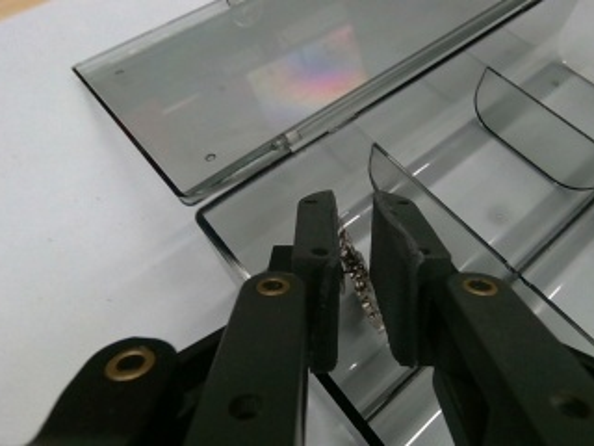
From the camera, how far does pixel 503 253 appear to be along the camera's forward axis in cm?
13.5

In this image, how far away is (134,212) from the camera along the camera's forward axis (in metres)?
0.15

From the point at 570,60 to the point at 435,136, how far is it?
8.0cm

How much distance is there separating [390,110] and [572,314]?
0.10 metres

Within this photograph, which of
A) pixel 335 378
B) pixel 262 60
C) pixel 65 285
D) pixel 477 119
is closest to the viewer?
pixel 335 378

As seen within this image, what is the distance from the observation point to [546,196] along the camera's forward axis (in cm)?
14.5

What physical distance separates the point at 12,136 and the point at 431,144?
17.3 cm

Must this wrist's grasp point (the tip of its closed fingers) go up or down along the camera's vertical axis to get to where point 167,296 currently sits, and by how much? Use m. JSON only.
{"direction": "down", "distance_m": 0.022}

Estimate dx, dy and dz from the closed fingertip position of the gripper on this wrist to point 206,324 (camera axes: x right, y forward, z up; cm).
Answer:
(-4.7, 2.2, -3.1)

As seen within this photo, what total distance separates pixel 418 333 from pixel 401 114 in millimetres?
101

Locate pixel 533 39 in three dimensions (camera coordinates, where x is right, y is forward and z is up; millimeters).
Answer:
(97, 158, 75)

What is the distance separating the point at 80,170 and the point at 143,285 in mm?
59

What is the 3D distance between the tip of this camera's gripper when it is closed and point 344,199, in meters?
0.04

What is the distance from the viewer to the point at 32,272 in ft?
0.47

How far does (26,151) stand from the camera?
0.560ft

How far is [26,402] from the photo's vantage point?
125 mm

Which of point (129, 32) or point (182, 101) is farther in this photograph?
point (129, 32)

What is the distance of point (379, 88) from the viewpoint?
11.9 cm

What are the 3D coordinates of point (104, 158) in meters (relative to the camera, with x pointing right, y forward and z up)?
(-0.077, 0.167, 0.026)

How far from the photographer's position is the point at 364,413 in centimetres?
11.4

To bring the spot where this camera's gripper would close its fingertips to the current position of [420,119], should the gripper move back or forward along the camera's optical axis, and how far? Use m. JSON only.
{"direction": "forward", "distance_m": 0.048}

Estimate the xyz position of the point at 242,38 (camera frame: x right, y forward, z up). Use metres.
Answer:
(-0.026, 0.195, 0.089)

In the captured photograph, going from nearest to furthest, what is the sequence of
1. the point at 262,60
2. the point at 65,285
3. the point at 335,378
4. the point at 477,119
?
the point at 335,378
the point at 65,285
the point at 477,119
the point at 262,60

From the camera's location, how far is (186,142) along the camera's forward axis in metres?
0.17

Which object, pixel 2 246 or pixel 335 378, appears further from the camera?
pixel 2 246

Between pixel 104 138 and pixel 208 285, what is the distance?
0.269 ft

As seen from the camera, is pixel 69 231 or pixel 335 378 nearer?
pixel 335 378
